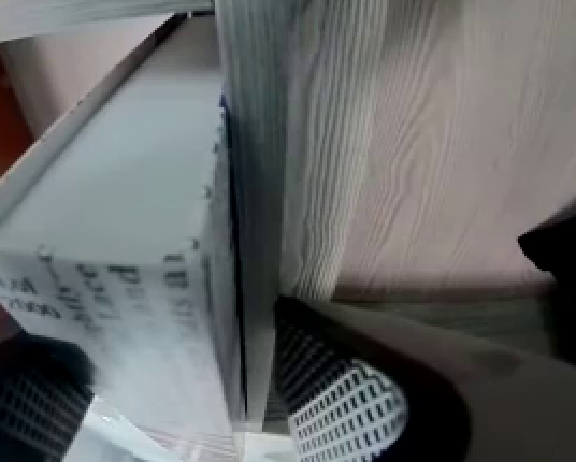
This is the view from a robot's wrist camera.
Q1. Determine whether pixel (179, 258) is located at a distance greater than 6.6 centimetres from the camera.
A1. No.

Q2. Depth estimate for pixel (385, 48), please. Reply in plain English.
A2. The scene depth at pixel (385, 48) is 16.8 centimetres.

Q3. How much is the distance from pixel (364, 63) to pixel (179, 258)? Reply in plain English.
A3. The straight-line distance between pixel (364, 63) and pixel (179, 258) is 17.6 centimetres.

Q4. Between pixel (269, 243) and pixel (364, 63), what's closest to the camera? Reply in plain English.
A4. The nearer to the camera, of pixel (269, 243) and pixel (364, 63), is pixel (269, 243).

Q5. Give me the depth of pixel (482, 239). Reply in plain English.
A5. Seen from the camera, pixel (482, 239) lies at a depth of 28.8 centimetres.

